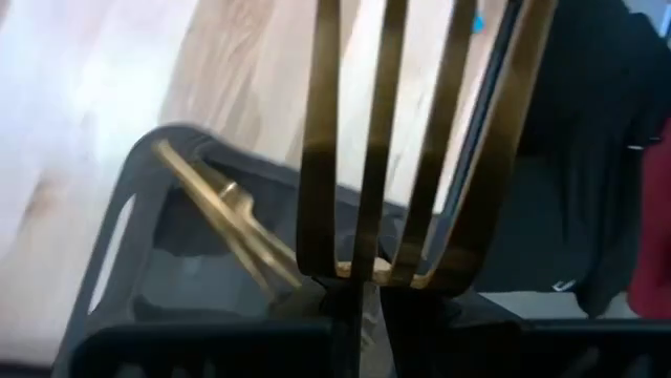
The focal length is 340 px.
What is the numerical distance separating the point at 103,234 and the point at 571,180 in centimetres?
56.2

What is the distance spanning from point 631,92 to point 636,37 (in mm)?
81

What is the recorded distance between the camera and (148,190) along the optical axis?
8.72 inches

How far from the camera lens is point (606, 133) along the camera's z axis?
0.493 metres

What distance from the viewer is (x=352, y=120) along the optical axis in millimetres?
273

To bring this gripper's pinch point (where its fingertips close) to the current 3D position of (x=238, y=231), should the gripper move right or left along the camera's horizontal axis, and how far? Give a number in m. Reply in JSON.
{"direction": "left", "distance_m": 0.073}

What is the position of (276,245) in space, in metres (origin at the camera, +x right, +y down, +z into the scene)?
(-0.042, 0.036, 0.230)

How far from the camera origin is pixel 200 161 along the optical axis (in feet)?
0.749

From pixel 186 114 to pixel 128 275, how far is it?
0.112 metres

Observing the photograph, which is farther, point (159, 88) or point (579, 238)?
point (579, 238)

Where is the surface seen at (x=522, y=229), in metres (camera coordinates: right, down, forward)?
(0.260, 0.052, 0.479)

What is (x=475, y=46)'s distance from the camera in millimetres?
308

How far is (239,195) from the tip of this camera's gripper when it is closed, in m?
0.133

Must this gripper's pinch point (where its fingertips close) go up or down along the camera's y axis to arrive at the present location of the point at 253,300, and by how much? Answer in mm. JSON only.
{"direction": "down", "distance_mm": 60}

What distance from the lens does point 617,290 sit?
49.5cm

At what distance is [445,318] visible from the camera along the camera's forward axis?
59mm

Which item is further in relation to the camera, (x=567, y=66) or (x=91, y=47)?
(x=567, y=66)

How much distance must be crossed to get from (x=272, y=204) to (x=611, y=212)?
20.28 inches

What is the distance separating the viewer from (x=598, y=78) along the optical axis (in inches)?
19.24

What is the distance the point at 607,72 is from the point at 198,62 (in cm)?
56.0

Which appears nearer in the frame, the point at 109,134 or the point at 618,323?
the point at 618,323

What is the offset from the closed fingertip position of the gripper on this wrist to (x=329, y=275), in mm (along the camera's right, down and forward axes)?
(-12, 0, -33)

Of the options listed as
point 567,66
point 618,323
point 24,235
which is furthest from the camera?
point 567,66

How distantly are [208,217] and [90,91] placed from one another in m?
0.105

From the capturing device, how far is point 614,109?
49.5cm

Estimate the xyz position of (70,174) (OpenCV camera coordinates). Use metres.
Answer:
(-0.165, -0.011, 0.206)

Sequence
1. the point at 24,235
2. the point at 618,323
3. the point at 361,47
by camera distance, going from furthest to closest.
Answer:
the point at 361,47, the point at 24,235, the point at 618,323
